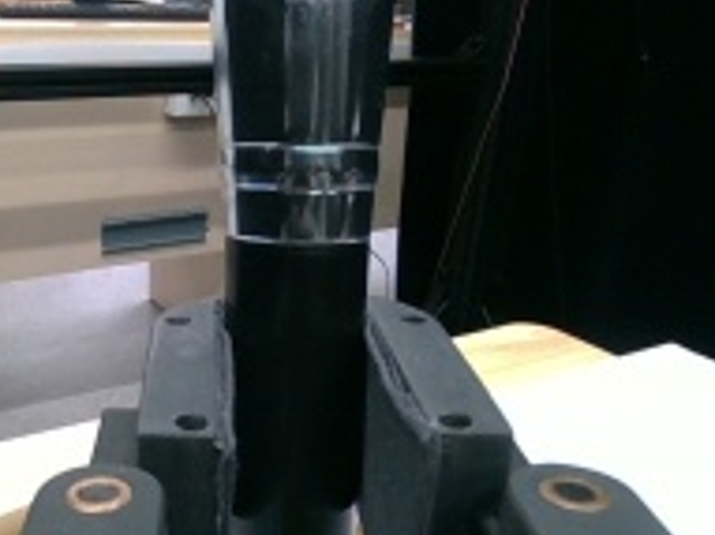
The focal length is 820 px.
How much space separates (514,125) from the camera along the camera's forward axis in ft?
4.594

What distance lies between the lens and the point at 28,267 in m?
1.348

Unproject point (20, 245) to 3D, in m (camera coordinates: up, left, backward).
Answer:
(0.041, 0.575, -1.321)

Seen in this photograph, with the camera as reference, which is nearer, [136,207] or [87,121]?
[87,121]

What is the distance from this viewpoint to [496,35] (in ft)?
4.391

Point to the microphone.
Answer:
(293,338)

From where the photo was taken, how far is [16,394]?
1576 millimetres

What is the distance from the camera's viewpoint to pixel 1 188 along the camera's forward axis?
126.2cm

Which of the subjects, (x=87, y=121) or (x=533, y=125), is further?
(x=533, y=125)

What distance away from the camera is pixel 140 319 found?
199.6 cm

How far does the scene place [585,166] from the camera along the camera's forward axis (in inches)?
58.36

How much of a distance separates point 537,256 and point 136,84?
82.1 centimetres

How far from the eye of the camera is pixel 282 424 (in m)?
0.092

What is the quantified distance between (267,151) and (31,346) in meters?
1.869

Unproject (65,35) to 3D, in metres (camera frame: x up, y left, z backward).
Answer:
(0.364, 0.456, -1.233)

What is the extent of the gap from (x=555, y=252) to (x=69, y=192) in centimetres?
87.5

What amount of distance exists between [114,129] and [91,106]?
0.056 m

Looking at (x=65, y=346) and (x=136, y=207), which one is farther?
(x=65, y=346)
